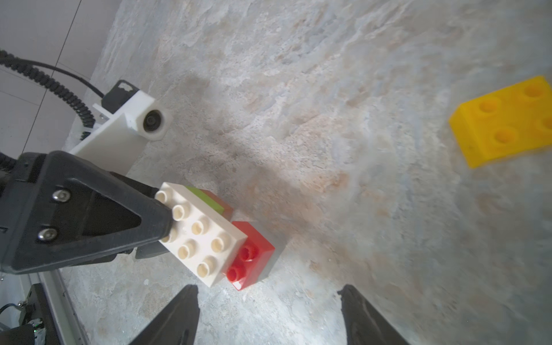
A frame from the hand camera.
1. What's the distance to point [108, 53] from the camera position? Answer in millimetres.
421 millimetres.
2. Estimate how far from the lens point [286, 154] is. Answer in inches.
6.9 inches.
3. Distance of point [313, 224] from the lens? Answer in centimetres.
15.2 centimetres.
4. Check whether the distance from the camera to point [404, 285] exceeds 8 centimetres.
Yes.
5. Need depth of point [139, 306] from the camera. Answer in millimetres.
231 millimetres.
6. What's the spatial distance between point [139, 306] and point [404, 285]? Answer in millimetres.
274 millimetres.
